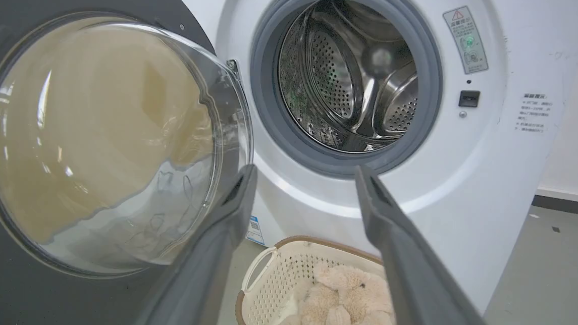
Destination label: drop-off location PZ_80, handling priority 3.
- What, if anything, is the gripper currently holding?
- The gripper is not holding anything.
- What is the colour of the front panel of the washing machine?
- White
- Say whether point column 400, row 268 is located less than 10 centimeters from the camera that shot this. Reply YES or NO.
- YES
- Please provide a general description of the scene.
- A front-loading washing machine stands with its round door open, showing a metal drum inside. Below the opening, a cream-coloured basket with a handle contains fluffy, light-brown items. Two gripper fingers extend into the view from the lower edge.
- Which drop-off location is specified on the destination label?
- The specified drop-off location is PZ_80.
- What's the distance from my viewpoint to the steel drum at column 347, row 79? Use centimetres.
- ~76.9 centimeters
- Not the pixel distance, the real one: how far is point column 389, row 70 from the steel drum at column 347, row 79? Use centimetres.
- ~13.1 centimeters
